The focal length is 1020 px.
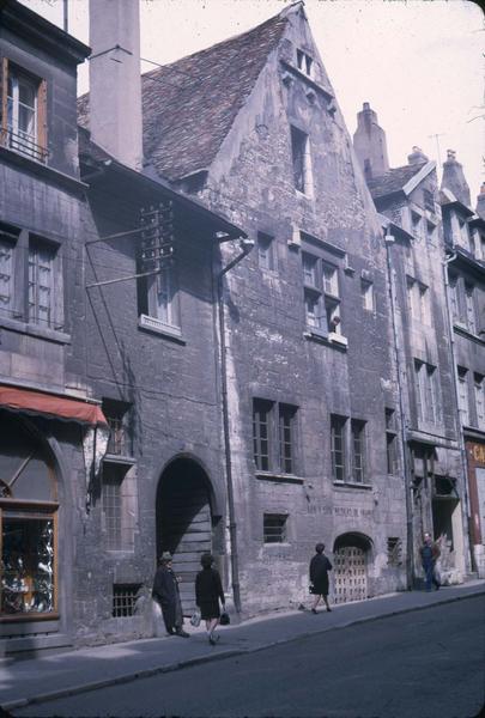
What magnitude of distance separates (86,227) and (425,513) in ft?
51.3

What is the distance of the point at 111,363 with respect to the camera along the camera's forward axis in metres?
18.3

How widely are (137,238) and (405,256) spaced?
13.4 metres

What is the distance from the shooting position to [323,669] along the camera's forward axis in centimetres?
1238

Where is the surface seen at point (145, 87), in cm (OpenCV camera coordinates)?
(-269, -751, 2812)

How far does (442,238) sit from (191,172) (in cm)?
1459

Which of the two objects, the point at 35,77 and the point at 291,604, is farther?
the point at 291,604

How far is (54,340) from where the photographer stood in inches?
656

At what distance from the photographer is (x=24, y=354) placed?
15977mm

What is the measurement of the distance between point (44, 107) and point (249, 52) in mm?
10192

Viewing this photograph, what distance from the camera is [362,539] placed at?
26.2 meters

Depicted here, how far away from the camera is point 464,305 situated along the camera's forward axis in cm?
3588

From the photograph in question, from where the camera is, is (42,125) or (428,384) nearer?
(42,125)

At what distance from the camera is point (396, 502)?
28.1 metres

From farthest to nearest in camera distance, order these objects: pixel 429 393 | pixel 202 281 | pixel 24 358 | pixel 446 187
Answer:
pixel 446 187 → pixel 429 393 → pixel 202 281 → pixel 24 358

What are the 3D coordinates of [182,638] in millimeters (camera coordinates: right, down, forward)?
(-1045, 4882, 17734)

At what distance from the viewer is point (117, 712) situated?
10.1m

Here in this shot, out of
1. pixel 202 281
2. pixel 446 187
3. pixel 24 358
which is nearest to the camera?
pixel 24 358

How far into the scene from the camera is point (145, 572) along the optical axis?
60.2 ft

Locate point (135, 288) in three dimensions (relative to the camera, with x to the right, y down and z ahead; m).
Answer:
(-2.03, -1.34, 19.38)

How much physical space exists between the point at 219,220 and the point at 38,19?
5.63 m

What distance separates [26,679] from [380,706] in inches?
211

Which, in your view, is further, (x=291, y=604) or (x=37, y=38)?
(x=291, y=604)
